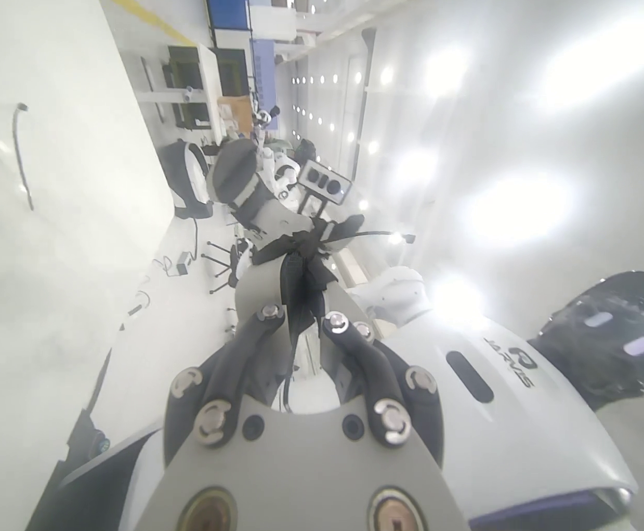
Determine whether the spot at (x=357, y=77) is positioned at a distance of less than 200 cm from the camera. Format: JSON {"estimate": false}
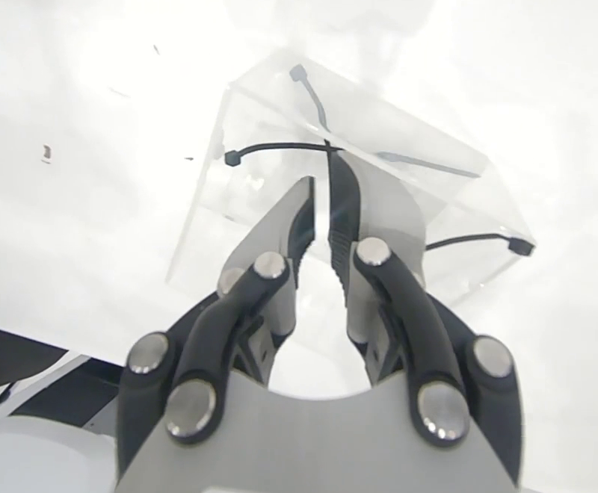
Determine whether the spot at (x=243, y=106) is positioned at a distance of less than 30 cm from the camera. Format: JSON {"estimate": true}
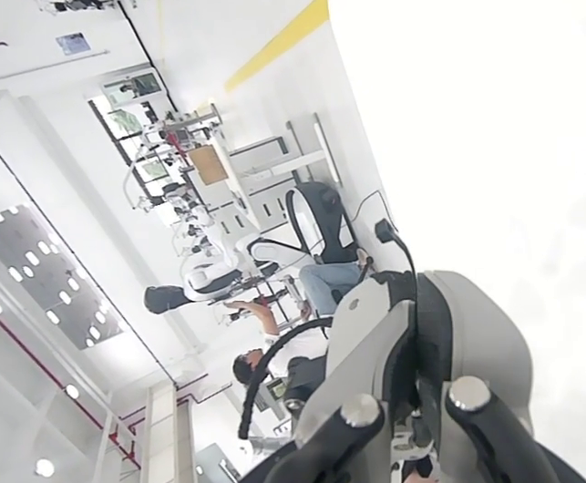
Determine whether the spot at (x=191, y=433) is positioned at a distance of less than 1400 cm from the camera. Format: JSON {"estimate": true}
